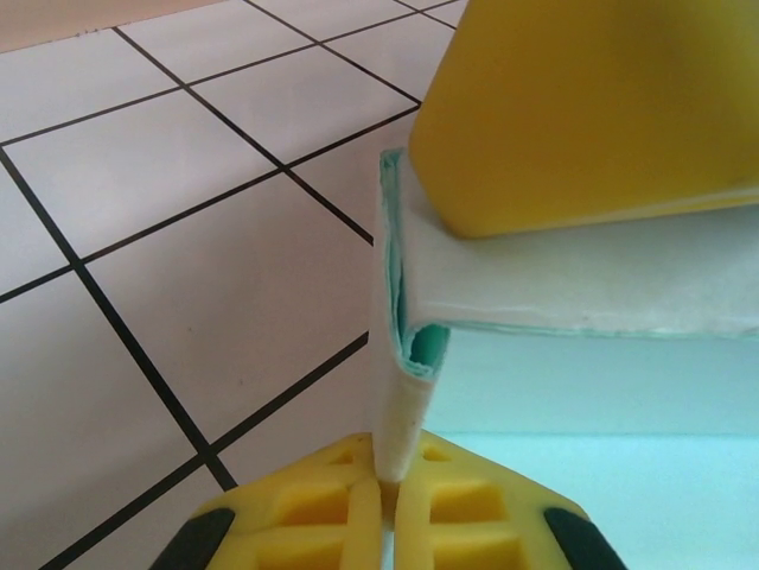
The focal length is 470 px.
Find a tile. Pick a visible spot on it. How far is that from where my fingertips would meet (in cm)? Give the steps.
Where the fingertips would meet: pixel (384, 458), depth: about 9.4 cm
Tile: pixel (116, 172), depth: about 22.2 cm
Ahead = object depth - fingertip depth = 22.2 - 9.4 = 12.8 cm
Right of the fingertips: about -12.6 cm
Down from the fingertips: about -8.9 cm
Total distance = sqrt(ahead^2 + right^2 + down^2) = sqrt(12.8^2 + (-12.6)^2 + (-8.9)^2) = 20.0 cm
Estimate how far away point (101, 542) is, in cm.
12.5
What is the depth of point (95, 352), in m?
0.161
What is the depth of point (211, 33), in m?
0.319
